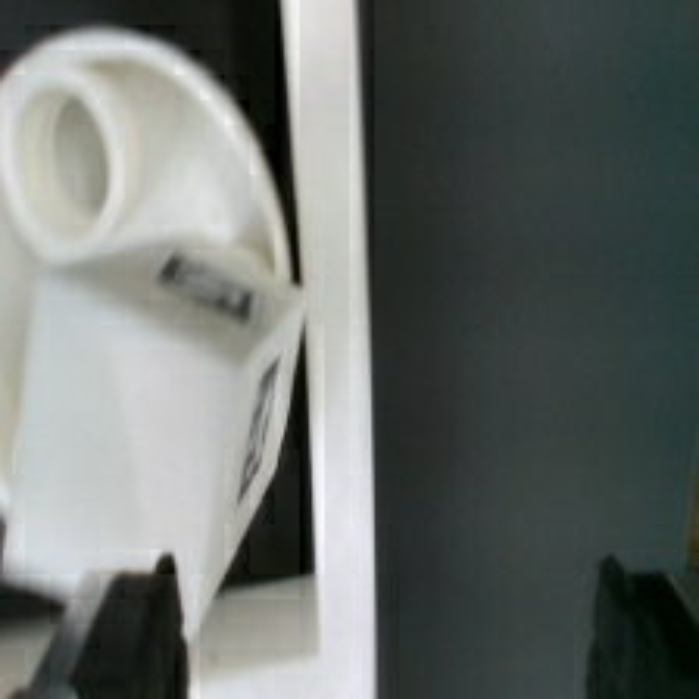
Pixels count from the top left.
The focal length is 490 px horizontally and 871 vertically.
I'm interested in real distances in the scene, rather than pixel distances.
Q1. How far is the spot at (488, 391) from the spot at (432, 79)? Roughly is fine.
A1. ~75 millimeters

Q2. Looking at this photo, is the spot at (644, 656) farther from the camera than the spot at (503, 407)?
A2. no

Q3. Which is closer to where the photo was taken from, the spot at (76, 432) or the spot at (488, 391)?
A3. the spot at (76, 432)

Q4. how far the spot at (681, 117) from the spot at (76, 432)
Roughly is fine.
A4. ~217 millimeters

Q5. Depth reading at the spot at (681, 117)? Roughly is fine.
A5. ~195 millimeters

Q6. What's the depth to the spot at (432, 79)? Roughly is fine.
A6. ~179 millimeters

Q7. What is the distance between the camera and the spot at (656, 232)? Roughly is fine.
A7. ~202 millimeters

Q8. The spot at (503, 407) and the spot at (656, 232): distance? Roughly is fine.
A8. ~73 millimeters

